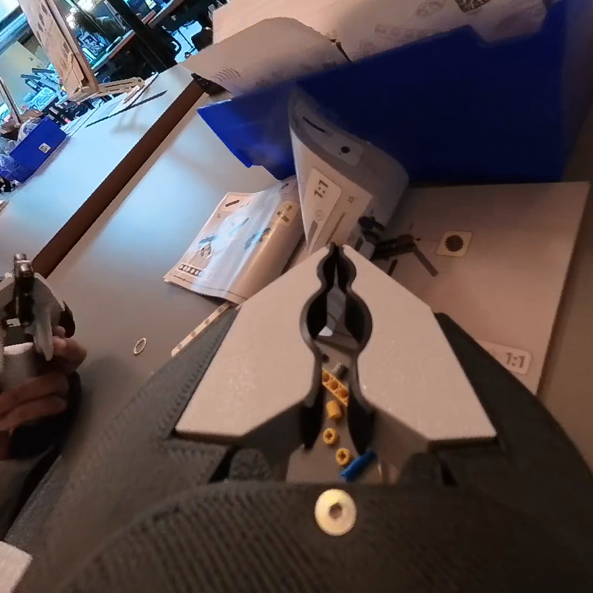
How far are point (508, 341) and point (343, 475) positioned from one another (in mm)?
102

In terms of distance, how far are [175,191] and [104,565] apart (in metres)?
0.555

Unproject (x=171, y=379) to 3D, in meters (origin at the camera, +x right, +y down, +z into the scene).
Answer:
(-0.026, 0.018, 0.080)

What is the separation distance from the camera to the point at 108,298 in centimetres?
47.7

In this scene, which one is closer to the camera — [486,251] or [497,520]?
[497,520]

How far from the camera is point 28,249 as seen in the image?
2.565 ft

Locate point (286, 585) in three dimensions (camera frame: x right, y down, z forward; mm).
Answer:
(-1, 36, 46)

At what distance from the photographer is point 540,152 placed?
15.9 cm

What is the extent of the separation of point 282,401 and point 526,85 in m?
0.163

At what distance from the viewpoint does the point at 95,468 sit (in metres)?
0.066

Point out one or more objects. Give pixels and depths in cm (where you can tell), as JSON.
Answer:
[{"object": "black Lego assembly", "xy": [393, 244], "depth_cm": 22.2}, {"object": "blue bin", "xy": [459, 116], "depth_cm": 16.4}, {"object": "white sheet", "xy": [525, 266], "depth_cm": 16.1}, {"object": "white ring", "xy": [139, 345]}, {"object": "blue pin", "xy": [357, 464], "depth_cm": 16.9}, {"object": "white beam", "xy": [202, 327]}]

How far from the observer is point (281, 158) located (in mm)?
312

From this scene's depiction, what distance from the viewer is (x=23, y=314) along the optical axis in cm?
30.7

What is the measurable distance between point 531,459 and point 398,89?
7.02 inches

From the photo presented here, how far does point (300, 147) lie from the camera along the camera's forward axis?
0.168 meters

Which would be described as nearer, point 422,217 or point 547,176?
point 547,176

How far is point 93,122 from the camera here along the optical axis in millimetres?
1466

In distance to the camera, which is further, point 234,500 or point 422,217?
point 422,217
